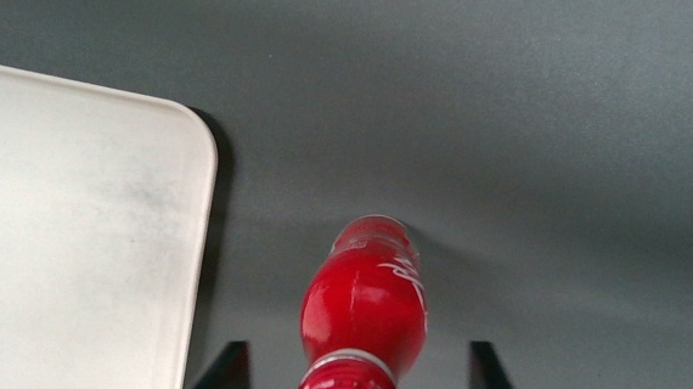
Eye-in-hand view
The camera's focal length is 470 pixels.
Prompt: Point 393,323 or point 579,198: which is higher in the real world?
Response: point 393,323

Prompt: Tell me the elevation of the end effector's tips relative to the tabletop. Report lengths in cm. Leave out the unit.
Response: 14.3

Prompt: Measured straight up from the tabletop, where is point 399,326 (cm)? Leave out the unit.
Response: 13.4

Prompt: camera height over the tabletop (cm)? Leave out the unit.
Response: 29.0

